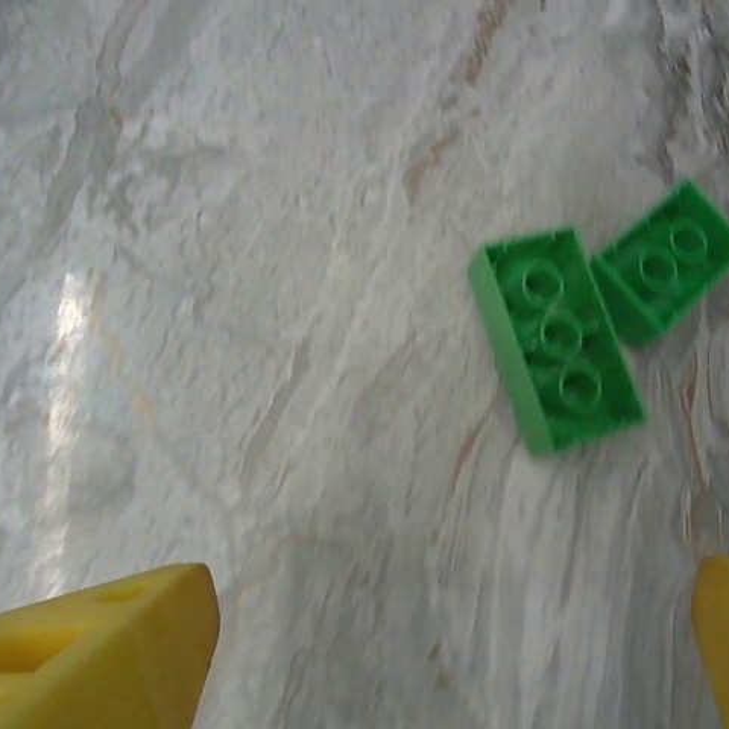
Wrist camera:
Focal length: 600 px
**how far do I still have to push forward to be even with the green brick seen at <561, 360>
Report lengths in m.**
0.09m

**For alignment with the green brick seen at <561, 360>, what lateral step should the arm take (m)?**
right by 0.03m

